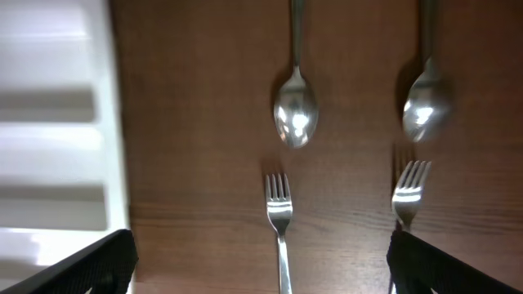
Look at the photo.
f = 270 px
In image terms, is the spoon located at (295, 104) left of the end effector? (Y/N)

N

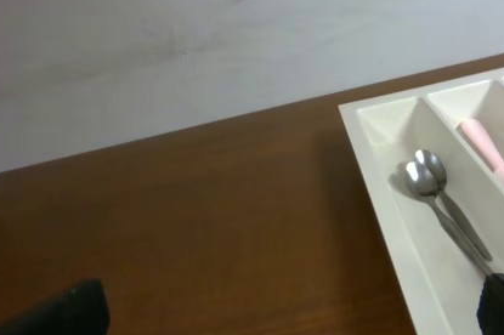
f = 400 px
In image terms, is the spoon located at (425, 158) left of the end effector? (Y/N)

N

